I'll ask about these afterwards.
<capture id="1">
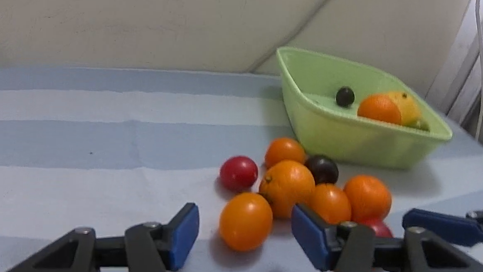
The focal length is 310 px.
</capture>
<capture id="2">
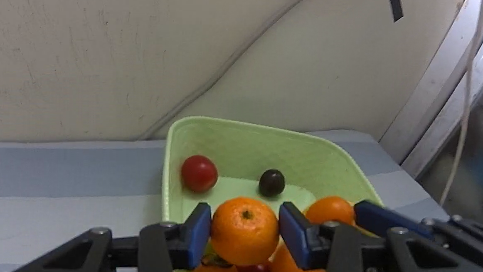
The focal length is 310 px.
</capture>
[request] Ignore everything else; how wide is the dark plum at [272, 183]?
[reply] 0.024m
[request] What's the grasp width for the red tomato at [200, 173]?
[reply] 0.031m
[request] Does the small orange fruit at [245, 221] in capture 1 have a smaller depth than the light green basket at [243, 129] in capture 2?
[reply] yes
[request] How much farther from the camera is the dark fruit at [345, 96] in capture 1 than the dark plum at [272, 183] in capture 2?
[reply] 0.093m
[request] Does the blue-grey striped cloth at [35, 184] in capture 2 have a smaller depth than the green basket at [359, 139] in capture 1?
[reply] yes
